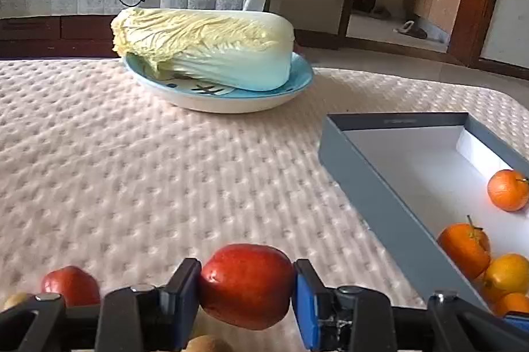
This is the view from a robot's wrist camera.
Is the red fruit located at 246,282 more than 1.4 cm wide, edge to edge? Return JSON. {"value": true}
